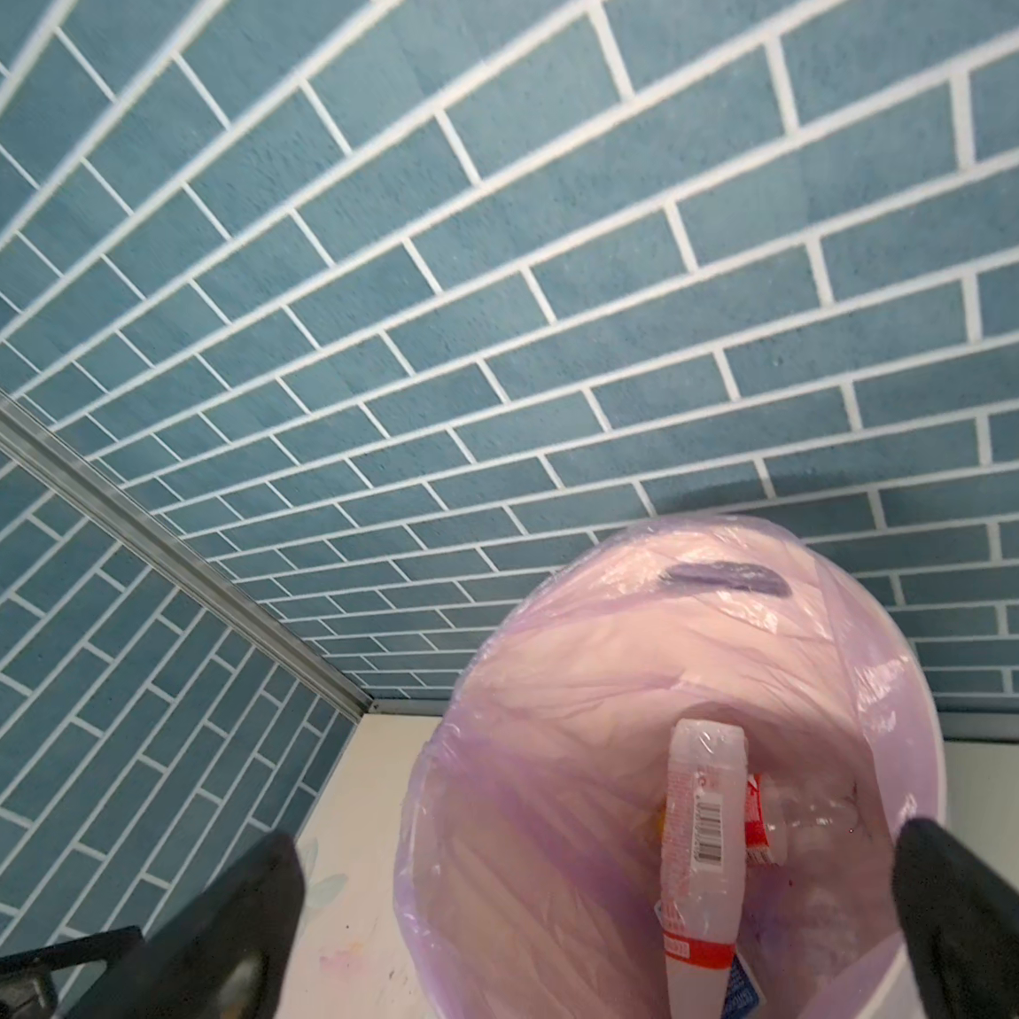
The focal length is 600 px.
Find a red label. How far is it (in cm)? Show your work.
Location: (703, 954)
Endpoints: (664, 945), (732, 959)
Apparent size = √((732 − 664)² + (959 − 945)²) = 69 px
Actual size ≈ 4.4 cm
Depth = focal length × actual size ÷ apparent size = 600 × 4.4 ÷ 69 = 38.3 cm
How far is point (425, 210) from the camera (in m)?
0.342
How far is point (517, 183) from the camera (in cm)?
31.9
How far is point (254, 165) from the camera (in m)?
0.353
